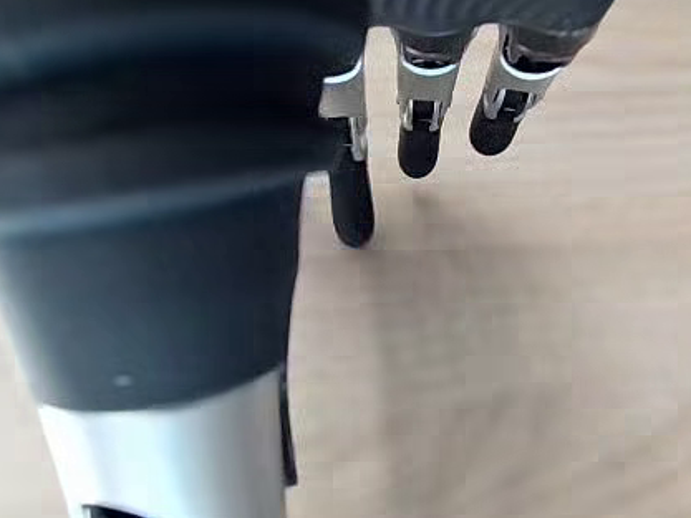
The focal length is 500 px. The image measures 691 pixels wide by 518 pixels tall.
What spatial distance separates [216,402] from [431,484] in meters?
0.20

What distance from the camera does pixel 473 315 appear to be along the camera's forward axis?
0.859ft

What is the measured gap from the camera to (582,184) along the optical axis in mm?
301

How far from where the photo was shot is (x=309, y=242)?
9.87 inches

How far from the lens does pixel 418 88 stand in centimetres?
15.6

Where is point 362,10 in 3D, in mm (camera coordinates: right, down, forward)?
(2, -32, 67)

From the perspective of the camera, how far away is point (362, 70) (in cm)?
14.1

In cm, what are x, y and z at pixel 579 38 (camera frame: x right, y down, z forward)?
(5.8, -5.5, 12.8)

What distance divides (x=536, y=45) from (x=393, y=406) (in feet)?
0.55

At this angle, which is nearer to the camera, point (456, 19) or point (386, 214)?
point (456, 19)

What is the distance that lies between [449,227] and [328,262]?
7.1cm

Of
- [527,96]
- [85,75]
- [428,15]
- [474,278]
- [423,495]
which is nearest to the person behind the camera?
[85,75]

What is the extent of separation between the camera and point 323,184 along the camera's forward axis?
0.26 m

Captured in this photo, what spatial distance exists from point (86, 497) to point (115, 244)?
3.3 centimetres

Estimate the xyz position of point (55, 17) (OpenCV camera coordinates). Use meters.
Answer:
(-0.026, -0.021, 0.045)

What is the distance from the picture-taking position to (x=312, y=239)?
0.25m

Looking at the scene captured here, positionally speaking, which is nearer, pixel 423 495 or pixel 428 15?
pixel 428 15

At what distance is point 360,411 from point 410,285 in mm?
69

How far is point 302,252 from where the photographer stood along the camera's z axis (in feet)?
0.82

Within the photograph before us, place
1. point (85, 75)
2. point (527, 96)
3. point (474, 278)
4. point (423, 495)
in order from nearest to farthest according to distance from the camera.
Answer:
point (85, 75), point (527, 96), point (423, 495), point (474, 278)

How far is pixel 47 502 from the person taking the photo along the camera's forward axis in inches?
7.48

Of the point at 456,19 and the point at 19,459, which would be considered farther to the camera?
the point at 19,459
